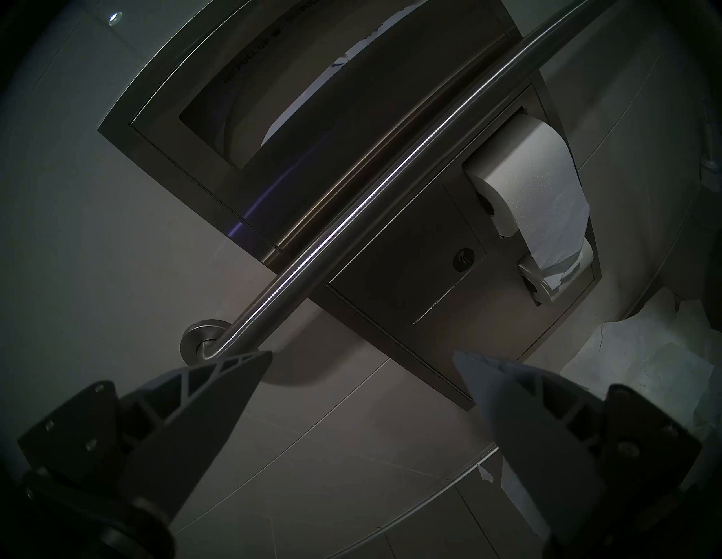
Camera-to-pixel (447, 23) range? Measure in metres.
0.260 m.
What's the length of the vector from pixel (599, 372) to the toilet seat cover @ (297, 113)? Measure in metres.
0.881 m.
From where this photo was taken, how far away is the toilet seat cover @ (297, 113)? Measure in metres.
0.260 m.
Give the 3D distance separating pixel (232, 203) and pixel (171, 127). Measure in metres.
0.092 m.
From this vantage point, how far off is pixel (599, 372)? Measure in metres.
0.621 m.
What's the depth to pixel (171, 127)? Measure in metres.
0.226 m.
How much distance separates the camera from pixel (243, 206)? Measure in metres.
0.279 m.
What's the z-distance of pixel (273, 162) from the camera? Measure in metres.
0.272 m.
